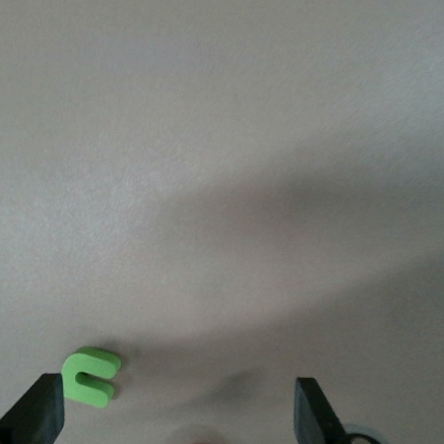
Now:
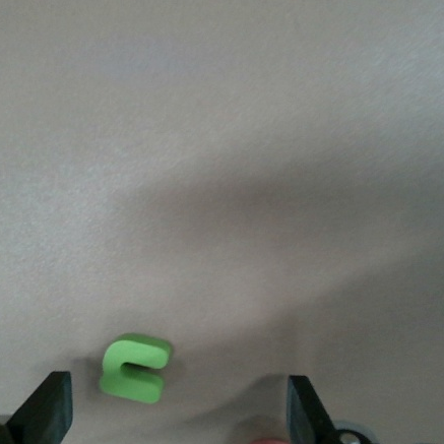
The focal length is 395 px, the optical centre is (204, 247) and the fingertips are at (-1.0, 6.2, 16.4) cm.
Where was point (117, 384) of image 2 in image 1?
[73, 390]
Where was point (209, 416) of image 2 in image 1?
[155, 419]
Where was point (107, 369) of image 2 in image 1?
[64, 376]
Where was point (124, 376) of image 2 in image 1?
[79, 383]
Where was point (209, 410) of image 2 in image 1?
[157, 414]
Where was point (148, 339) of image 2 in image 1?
[102, 353]
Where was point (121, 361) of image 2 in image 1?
[76, 370]
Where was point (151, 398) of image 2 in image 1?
[101, 403]
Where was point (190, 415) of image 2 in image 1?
[136, 418]
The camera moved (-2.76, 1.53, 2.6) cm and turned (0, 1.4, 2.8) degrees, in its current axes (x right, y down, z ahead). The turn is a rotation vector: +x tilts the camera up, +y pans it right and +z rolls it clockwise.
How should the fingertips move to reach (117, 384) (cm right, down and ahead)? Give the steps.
Same point in image 1: (73, 390)
Lens distortion: small
Corrected for the turn = (73, 390) rotated by (0, -1.4, -2.8) degrees = (69, 398)
Disparity in x = 69 - 117 = -48 px
Pixels from centre = 69 - 204 = -135 px
Depth = (focal length * move right - pixels from centre * move ahead) / disparity = (395 * (-2.76) - (-135) * 2.6) / (-48) = (-1090.2 - (-351)) / (-48) = -739.2 / (-48) = 15.4 cm
Right of the camera = (x - centre x) * depth / focal length = (117 - 204) * 15.4 / 395 = -3.4 cm
Down from the camera = (y - centre y) * depth / focal length = (384 - 247) * 15.4 / 395 = 5.3 cm
Offset = (right, down, depth) - fingertips = (-3.4, 5.3, 15.4) - (-1.0, 6.2, 16.4) = (-2.4, -0.9, -1.0) cm
Would the fingertips close on that exact spot? maybe
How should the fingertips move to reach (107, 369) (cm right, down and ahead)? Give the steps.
Same point in image 1: (64, 376)
Lens distortion: small
Corrected for the turn = (64, 376) rotated by (0, -1.4, -2.8) degrees = (60, 384)
Disparity in x = 60 - 107 = -47 px
Pixels from centre = 60 - 204 = -144 px
Depth = (focal length * move right - pixels from centre * move ahead) / disparity = (395 * (-2.76) - (-144) * 2.6) / (-47) = (-1090.2 - (-374.4)) / (-47) = -715.8 / (-47) = 15.2 cm
Right of the camera = (x - centre x) * depth / focal length = (107 - 204) * 15.2 / 395 = -3.7 cm
Down from the camera = (y - centre y) * depth / focal length = (369 - 247) * 15.2 / 395 = 4.7 cm
Offset = (right, down, depth) - fingertips = (-3.7, 4.7, 15.2) - (-1.0, 6.2, 16.4) = (-2.7, -1.5, -1.2) cm
Would the fingertips close on that exact spot? maybe
